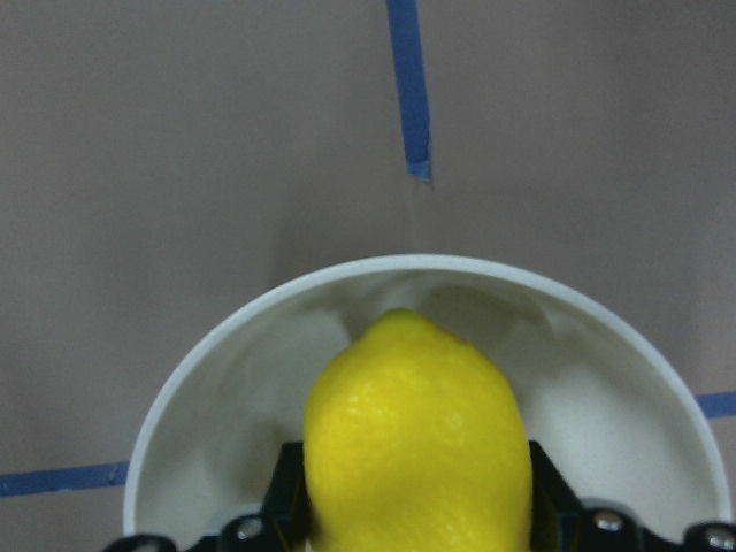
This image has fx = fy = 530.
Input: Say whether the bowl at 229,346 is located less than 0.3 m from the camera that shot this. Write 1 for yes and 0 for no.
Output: 1
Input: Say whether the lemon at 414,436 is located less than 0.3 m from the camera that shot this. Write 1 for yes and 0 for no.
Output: 1
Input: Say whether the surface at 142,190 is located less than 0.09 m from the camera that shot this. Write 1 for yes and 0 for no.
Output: 0
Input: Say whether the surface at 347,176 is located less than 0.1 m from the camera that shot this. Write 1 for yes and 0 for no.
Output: 0
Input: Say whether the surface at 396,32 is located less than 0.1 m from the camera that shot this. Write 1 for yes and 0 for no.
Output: 0
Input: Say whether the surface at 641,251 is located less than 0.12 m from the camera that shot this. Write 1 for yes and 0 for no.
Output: 0
